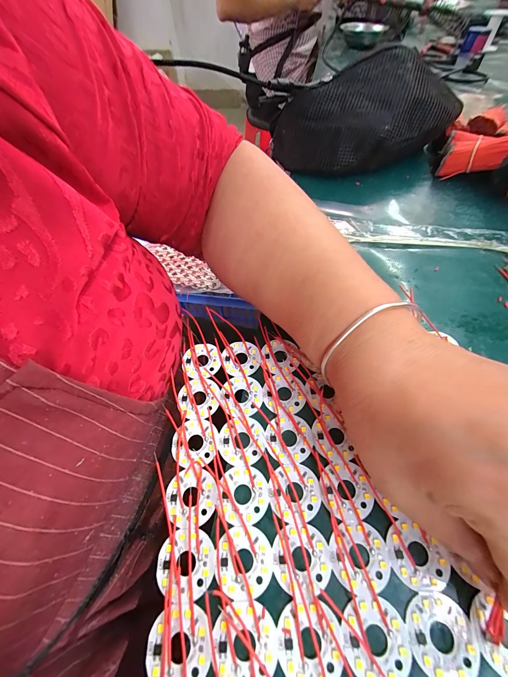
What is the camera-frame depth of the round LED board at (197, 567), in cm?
14.3
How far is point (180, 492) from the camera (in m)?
0.158
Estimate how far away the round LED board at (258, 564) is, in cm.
14.2
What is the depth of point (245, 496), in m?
0.157
